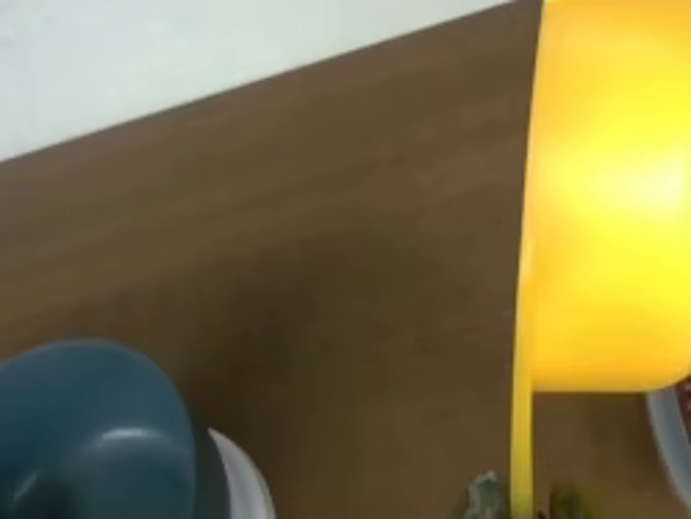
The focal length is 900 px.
the spot at pixel (620, 245) depth value ... 9.1 cm
the spot at pixel (18, 367) depth value ... 47.0 cm
the spot at pixel (129, 389) depth value ... 46.5 cm
the spot at pixel (684, 226) depth value ... 9.0 cm
the spot at pixel (4, 442) depth value ... 48.7 cm
the spot at pixel (240, 54) depth value ... 65.7 cm
point-to-point distance the spot at pixel (620, 245)–the spot at pixel (18, 367) ... 42.1 cm
distance camera to the spot at pixel (1, 445) ... 48.7 cm
